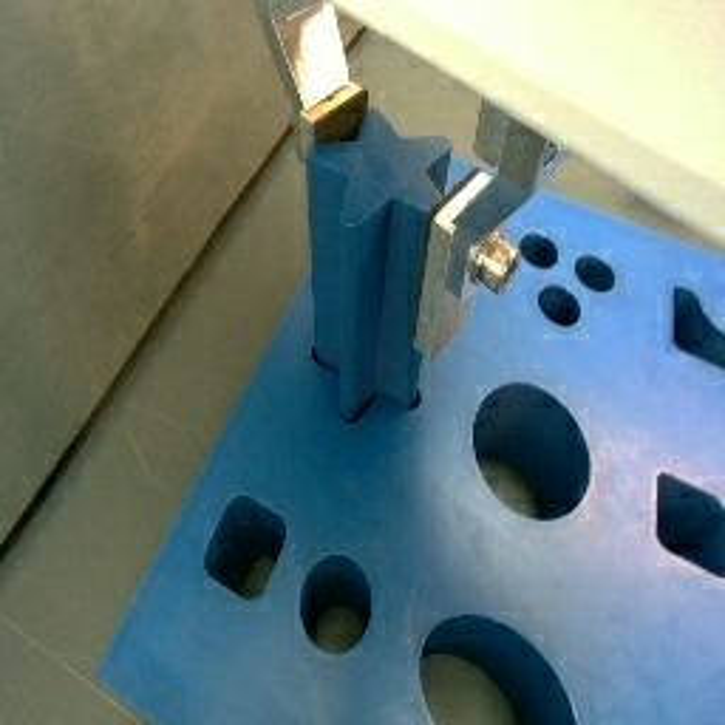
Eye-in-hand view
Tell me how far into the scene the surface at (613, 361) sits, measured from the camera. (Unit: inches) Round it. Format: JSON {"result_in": 7}
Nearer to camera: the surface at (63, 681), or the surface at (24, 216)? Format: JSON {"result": "surface at (63, 681)"}
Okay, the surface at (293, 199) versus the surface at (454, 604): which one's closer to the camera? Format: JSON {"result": "surface at (454, 604)"}
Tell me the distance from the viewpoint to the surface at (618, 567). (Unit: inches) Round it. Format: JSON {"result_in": 6}
